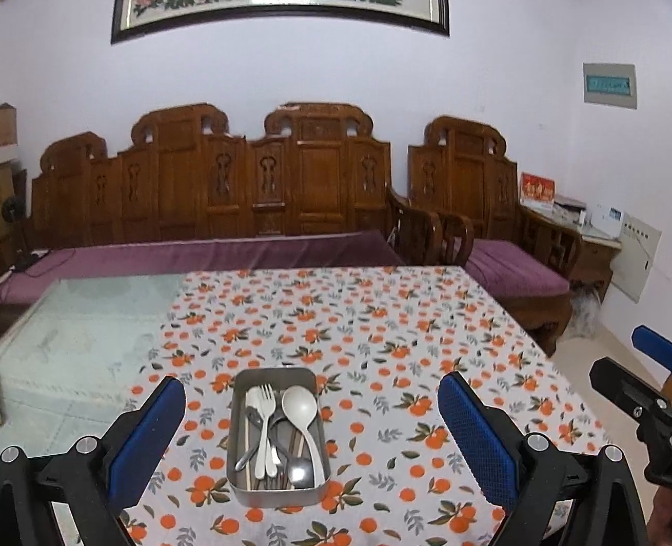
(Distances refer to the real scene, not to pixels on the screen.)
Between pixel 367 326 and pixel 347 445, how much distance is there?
0.998ft

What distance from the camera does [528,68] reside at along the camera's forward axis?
1.379 meters

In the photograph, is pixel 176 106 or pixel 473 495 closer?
pixel 473 495

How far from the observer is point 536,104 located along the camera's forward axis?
147.0 cm

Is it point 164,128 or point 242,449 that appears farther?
point 164,128

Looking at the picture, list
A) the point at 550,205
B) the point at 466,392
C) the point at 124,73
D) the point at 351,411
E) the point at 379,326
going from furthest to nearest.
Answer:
the point at 550,205 → the point at 124,73 → the point at 379,326 → the point at 351,411 → the point at 466,392

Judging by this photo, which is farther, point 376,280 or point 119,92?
point 119,92

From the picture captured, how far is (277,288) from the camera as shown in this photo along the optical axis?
0.802 m

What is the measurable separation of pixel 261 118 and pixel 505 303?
1367 millimetres

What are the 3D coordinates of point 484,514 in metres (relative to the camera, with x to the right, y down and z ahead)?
(0.203, 0.309, 0.288)

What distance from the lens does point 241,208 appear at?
56.88 inches

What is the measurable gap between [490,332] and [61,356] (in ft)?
3.220

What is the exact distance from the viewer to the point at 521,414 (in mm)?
444

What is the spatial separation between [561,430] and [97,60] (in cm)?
234.0

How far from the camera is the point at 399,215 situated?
138.6 centimetres

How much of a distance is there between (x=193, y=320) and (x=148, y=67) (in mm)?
1443

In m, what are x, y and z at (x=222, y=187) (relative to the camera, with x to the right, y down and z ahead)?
(-0.541, -0.418, 1.415)

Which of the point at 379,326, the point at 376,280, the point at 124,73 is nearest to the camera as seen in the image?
the point at 379,326

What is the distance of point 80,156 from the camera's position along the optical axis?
1.233 meters

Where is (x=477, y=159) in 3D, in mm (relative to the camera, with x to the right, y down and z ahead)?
(789, -632, 1548)

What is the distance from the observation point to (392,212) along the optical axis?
5.007ft

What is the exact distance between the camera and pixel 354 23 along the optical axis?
1237 mm

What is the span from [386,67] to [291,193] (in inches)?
32.60
